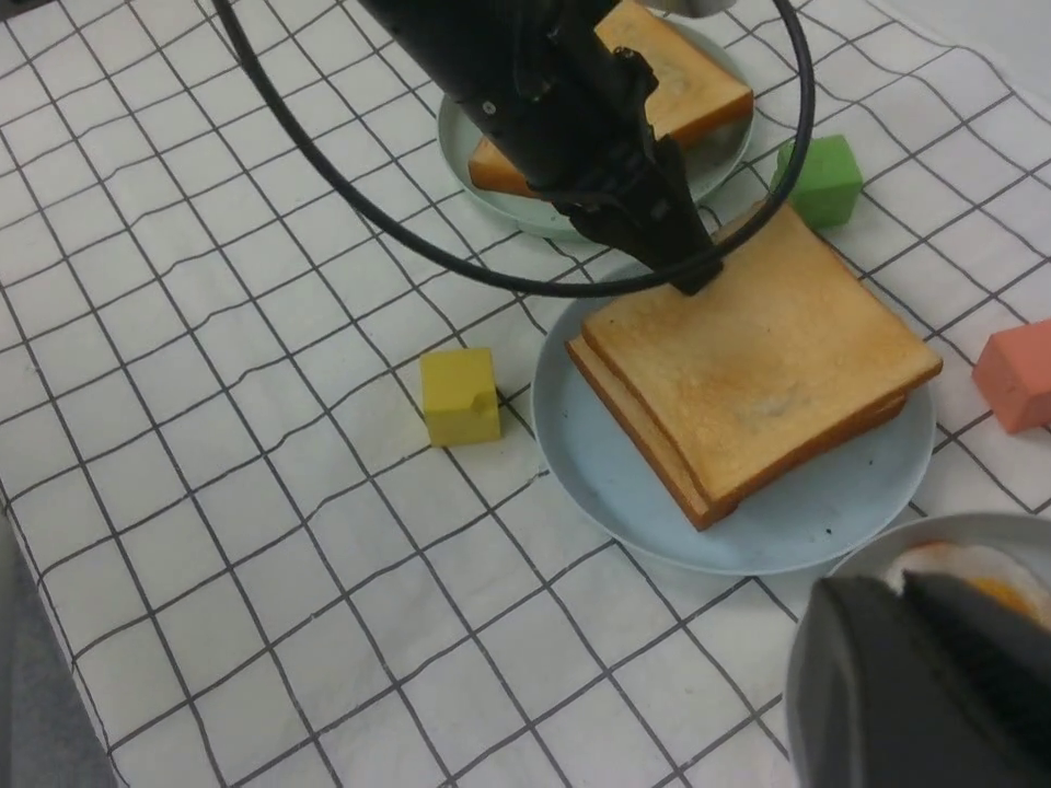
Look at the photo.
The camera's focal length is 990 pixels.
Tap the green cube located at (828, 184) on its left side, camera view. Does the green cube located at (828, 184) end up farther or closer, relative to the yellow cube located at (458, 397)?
farther
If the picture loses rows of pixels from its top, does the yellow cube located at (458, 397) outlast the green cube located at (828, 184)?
yes
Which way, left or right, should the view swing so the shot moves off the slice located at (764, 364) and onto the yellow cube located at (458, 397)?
left
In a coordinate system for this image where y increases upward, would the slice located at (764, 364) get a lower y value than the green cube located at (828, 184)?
yes
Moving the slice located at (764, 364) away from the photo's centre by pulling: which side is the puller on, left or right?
right
